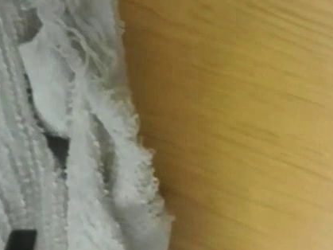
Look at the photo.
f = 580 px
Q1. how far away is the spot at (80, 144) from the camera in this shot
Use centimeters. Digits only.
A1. 22.2

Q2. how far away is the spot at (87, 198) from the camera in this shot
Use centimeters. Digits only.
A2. 22.3

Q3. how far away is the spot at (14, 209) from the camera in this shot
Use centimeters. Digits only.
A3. 22.3

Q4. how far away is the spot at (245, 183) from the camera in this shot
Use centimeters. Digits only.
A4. 27.0

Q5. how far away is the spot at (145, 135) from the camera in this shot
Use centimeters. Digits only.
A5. 26.8

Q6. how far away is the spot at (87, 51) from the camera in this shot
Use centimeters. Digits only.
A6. 21.4

